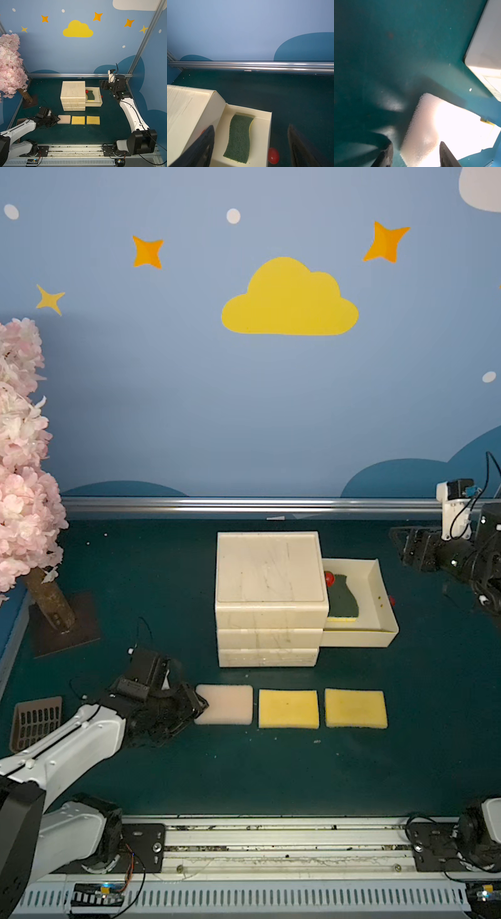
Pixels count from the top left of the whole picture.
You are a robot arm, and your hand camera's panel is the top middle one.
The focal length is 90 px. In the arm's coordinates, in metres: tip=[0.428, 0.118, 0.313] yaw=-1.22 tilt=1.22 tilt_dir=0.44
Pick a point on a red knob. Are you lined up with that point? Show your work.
Red knob: at (273, 155)
Going straight down, the gripper lands at: (268, 155)
Error right in the image: about 0.014 m
Error up in the image: about 0.000 m
Image right, in the arm's axes = (cos(yaw), sin(yaw)) = (cos(-1.22), sin(-1.22)) = (0.344, -0.939)
Image up, in the arm's axes = (-sin(yaw), cos(yaw)) = (0.939, 0.344)
Move = error right * image right + error up * image up = 0.014 * (0.344, -0.939) + 0.000 * (0.939, 0.344) = (0.005, -0.013) m
Goal = tip + move = (0.428, 0.118) + (0.005, -0.013) = (0.433, 0.105) m
Distance to move = sqrt(0.005^2 + (-0.013)^2) = 0.014 m
Lined up (within 0.02 m)? 0.014 < 0.02, so yes
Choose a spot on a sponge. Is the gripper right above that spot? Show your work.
Sponge: at (239, 137)
Going straight down, the gripper lands at: (268, 155)
Error right in the image: about -0.080 m
Error up in the image: about 0.042 m
Image right, in the arm's axes = (cos(yaw), sin(yaw)) = (cos(-1.22), sin(-1.22)) = (0.344, -0.939)
Image up, in the arm's axes = (-sin(yaw), cos(yaw)) = (0.939, 0.344)
Move = error right * image right + error up * image up = -0.080 * (0.344, -0.939) + 0.042 * (0.939, 0.344) = (0.012, 0.090) m
Goal = tip + move = (0.428, 0.118) + (0.012, 0.090) = (0.440, 0.208) m
Distance to move = sqrt(0.012^2 + 0.090^2) = 0.091 m
Lined up (within 0.02 m)? 0.091 >= 0.02, so no
